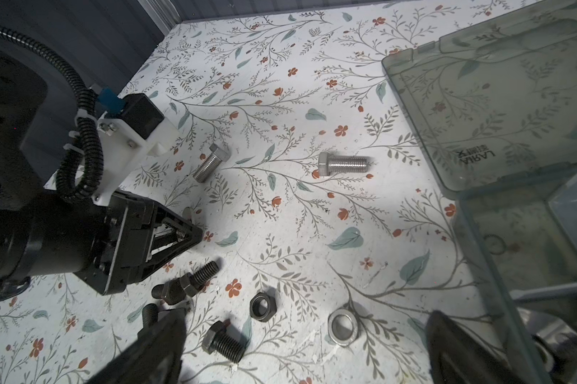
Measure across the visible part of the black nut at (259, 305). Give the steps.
Physical span ~ 2.5 cm
Edge pixels: (250, 301), (275, 313)
Apparent span = sqrt((275 - 250)**2 + (313 - 301)**2) = 28 px
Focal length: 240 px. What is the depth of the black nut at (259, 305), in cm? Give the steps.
Distance from the camera = focal length * physical span / apparent span = 240 * 2.5 / 28 = 21.4 cm
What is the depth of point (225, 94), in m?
0.40
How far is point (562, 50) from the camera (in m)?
0.25
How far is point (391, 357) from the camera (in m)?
0.18
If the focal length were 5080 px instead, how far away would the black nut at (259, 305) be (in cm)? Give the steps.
Distance from the camera = focal length * physical span / apparent span = 5080 * 2.5 / 28 = 453.6 cm
